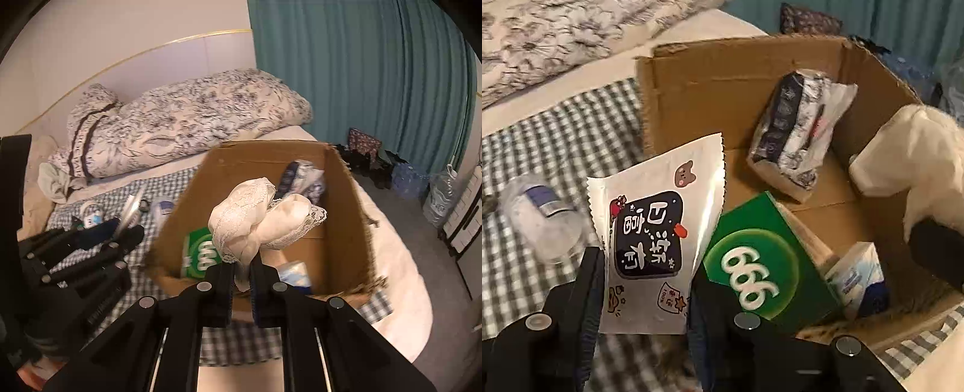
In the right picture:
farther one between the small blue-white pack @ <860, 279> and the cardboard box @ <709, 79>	The cardboard box.
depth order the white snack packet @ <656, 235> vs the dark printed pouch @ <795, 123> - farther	The dark printed pouch.
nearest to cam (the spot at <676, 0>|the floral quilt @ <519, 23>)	The floral quilt @ <519, 23>.
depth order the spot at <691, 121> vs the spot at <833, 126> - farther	The spot at <691, 121>.
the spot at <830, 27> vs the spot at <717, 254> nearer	The spot at <717, 254>.
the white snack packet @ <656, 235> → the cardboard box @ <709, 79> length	26 centimeters.
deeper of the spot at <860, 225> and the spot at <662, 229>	The spot at <860, 225>.
